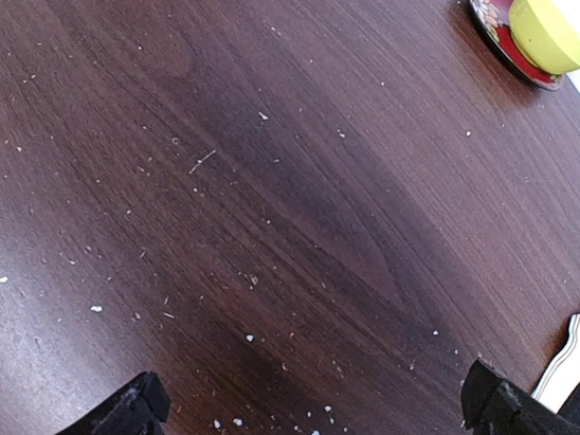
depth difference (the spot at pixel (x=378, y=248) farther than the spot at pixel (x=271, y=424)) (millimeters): 42
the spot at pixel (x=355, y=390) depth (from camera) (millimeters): 170
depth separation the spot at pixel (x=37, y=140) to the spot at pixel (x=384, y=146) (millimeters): 64
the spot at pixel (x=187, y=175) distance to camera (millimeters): 173
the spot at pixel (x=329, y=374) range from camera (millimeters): 168
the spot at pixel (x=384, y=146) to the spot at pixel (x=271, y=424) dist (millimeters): 171
